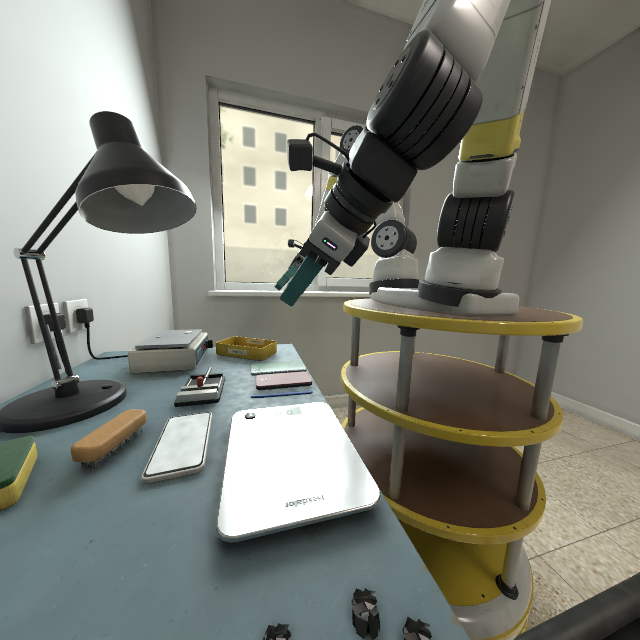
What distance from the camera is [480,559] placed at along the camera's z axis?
0.687m

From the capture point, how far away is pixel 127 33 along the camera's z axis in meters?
0.984

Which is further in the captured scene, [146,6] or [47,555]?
[146,6]

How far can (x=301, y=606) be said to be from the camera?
185mm

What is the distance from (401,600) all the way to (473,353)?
2.363 m

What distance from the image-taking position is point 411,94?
0.190m

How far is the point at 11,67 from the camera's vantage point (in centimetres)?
50.0

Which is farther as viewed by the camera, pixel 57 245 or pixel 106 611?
pixel 57 245

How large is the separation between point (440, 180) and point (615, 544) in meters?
2.092

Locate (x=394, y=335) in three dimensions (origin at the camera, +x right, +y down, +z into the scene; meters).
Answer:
(0.585, 0.122, 1.921)

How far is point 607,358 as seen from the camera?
5.632 feet

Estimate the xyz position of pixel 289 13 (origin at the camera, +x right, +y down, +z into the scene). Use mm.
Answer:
(-173, -1742, 1391)

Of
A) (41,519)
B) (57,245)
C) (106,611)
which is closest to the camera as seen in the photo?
(106,611)

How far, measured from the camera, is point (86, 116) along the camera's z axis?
2.387 feet

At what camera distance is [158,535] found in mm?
233

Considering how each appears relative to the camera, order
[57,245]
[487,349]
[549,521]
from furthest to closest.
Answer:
[487,349] > [549,521] > [57,245]

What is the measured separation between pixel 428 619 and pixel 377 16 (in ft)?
8.205

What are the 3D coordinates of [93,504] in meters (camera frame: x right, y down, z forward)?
(-0.243, 0.198, 0.262)

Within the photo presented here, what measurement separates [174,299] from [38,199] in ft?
3.143

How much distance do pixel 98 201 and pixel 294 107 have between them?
1699mm

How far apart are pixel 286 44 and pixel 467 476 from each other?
223.1 cm

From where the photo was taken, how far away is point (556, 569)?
0.844 metres

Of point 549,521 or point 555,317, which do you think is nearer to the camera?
point 555,317
